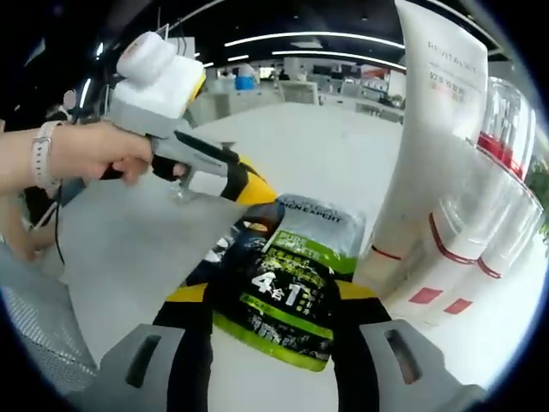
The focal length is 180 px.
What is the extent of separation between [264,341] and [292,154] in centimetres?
28.5

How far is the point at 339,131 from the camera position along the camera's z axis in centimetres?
45.0

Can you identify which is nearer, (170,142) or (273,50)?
(170,142)

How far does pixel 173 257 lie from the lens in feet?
0.47

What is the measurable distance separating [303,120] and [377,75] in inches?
203.43

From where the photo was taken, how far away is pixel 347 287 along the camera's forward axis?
93mm

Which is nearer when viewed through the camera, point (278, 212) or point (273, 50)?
point (278, 212)

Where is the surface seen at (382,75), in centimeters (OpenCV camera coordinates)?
(304.0, -362.3, 330.2)

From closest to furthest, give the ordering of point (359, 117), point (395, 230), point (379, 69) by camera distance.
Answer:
point (395, 230) → point (359, 117) → point (379, 69)

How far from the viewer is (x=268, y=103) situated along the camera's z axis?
223.8 cm

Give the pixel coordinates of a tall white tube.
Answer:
(429, 136)

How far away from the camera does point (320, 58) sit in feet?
11.99

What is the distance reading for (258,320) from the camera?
103 millimetres

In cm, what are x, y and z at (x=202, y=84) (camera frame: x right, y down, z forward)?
(-5.8, -10.2, 11.8)

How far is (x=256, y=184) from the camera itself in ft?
0.58

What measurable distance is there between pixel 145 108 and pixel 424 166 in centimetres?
16.8

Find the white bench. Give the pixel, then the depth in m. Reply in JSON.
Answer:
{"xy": [129, 257], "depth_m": 0.139}

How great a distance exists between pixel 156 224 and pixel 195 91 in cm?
14.6

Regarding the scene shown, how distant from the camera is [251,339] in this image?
93 millimetres
